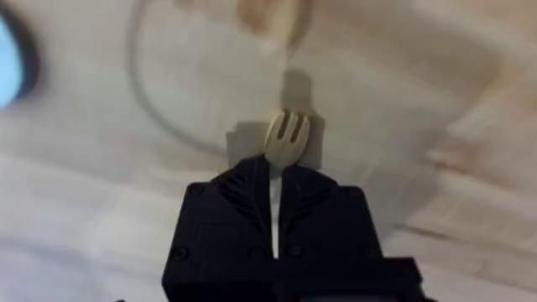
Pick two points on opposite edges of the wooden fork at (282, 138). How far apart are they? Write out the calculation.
True span ≈ 2.7 cm
Edge pixels: (266, 134), (305, 145)
Span in the image = √((305 - 266)² + (145 - 134)²) = 41 px
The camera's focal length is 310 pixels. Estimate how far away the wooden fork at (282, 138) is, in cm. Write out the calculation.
Distance = focal length · true span / span in the image = 310 · 2.7 / 41 = 20.4 cm
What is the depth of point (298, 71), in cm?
17.7
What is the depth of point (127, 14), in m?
0.161
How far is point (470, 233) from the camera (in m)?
0.246
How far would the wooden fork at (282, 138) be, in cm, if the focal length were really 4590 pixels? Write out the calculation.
Distance = focal length · true span / span in the image = 4590 · 2.7 / 41 = 302.3 cm
